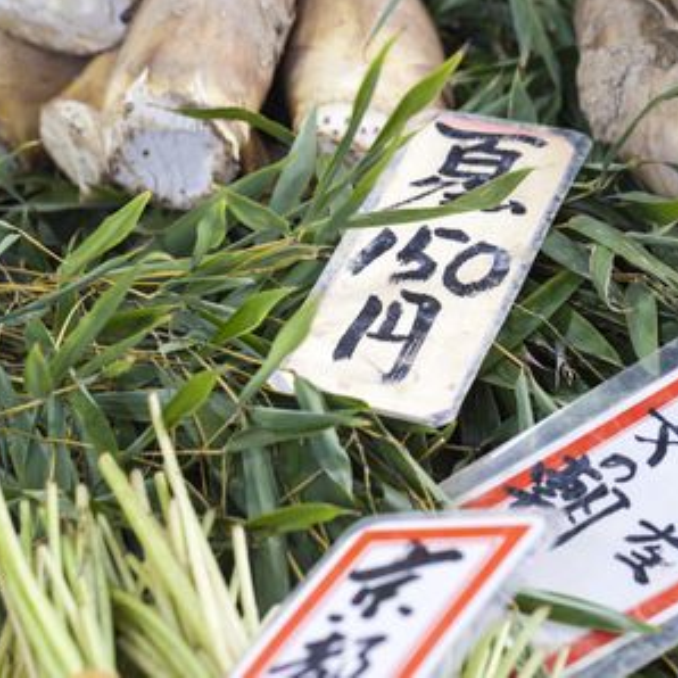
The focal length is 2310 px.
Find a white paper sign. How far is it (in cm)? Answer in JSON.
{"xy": [435, 269], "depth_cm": 115.7}
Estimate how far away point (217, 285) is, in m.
1.133
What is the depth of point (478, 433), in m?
1.140
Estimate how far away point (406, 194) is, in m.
1.199
